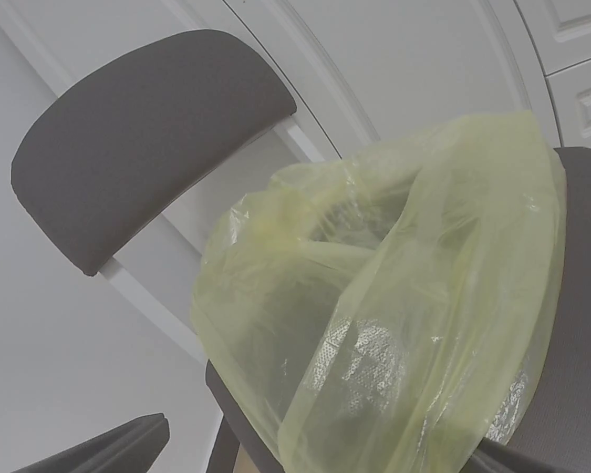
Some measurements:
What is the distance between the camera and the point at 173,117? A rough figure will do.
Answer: 31 centimeters
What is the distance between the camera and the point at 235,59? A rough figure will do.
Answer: 37 centimeters
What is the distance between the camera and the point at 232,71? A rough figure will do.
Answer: 36 centimeters
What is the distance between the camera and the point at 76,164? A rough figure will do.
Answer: 25 centimeters
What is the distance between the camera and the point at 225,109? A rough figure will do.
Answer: 35 centimeters
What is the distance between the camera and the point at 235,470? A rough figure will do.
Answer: 59 centimeters
